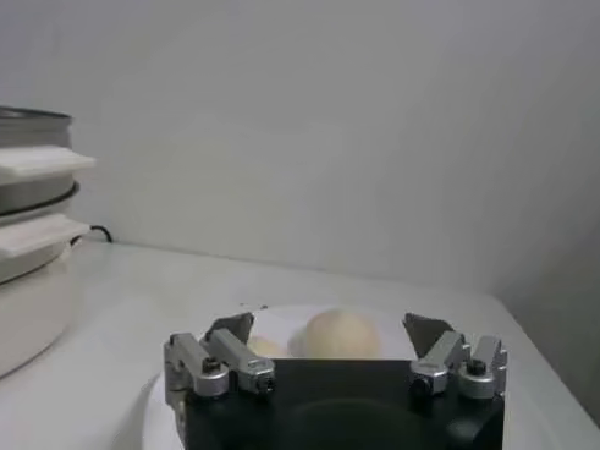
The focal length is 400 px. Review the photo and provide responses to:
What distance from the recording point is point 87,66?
0.633 m

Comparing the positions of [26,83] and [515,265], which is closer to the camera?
[515,265]

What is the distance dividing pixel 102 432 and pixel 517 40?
0.625 meters

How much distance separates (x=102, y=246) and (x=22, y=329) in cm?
34.1

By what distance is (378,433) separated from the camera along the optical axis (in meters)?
0.123

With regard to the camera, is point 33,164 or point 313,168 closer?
point 33,164

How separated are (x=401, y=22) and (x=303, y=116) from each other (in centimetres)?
18.0

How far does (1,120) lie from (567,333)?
74.1 cm

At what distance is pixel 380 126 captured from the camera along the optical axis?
1.861 feet

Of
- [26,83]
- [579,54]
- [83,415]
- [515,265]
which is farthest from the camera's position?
[26,83]

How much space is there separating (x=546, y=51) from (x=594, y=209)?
0.226 m

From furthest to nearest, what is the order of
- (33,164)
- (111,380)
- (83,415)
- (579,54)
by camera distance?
(579,54), (111,380), (83,415), (33,164)

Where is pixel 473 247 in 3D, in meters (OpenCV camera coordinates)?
(0.260, 0.034, 0.589)

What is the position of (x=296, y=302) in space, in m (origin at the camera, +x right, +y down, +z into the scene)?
(-0.005, 0.108, 0.557)

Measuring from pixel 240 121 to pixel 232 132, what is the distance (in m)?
0.020

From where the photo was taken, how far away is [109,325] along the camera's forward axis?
454mm

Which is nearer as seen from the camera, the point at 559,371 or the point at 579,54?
the point at 579,54

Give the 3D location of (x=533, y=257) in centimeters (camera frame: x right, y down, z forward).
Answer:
(34.5, 4.8, 57.7)

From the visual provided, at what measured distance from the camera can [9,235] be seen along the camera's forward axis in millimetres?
300

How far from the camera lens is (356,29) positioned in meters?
0.541

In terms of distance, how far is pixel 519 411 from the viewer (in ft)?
1.188

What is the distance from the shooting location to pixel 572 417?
1.226 feet

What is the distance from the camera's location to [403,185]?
1.912 ft
